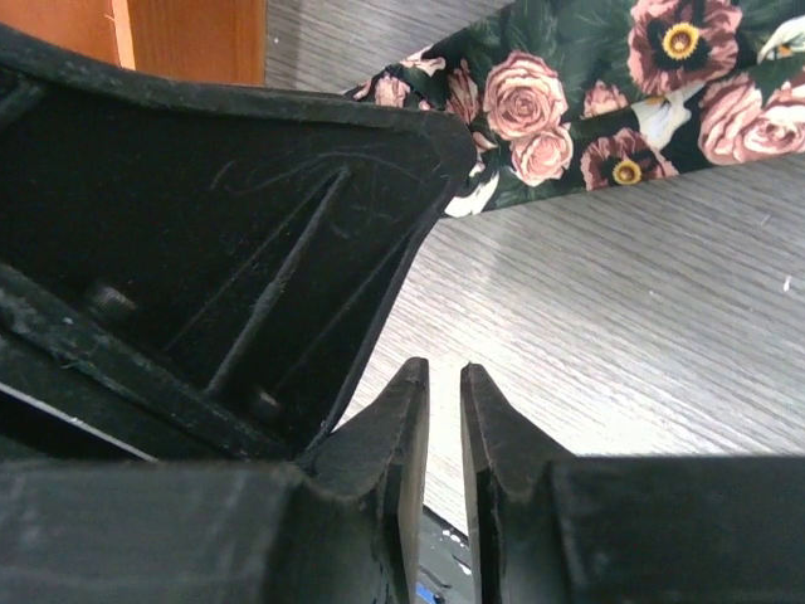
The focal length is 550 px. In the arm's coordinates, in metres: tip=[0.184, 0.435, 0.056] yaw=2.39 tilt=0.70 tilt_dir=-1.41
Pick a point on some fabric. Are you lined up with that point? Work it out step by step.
Fabric: at (610, 93)
Where the gripper would land if lowered vertically: (515, 314)
Offset right in the picture: about 0.028 m
Offset up in the picture: about 0.071 m
Picture right, in the arm's axes = (cos(yaw), sin(yaw)) = (cos(2.39), sin(2.39)) = (-0.731, 0.683)
Picture up, in the arm's axes = (-sin(yaw), cos(yaw)) = (-0.683, -0.731)
Move = offset right * picture right + offset up * picture up = 0.028 * (-0.731, 0.683) + 0.071 * (-0.683, -0.731) = (-0.069, -0.033) m
Target = tip + move = (0.184, 0.435) + (-0.069, -0.033) = (0.115, 0.402) m
Length of the move = sqrt((-0.069)^2 + (-0.033)^2) = 0.076 m
Lined up (within 0.02 m)? 0.076 >= 0.02, so no
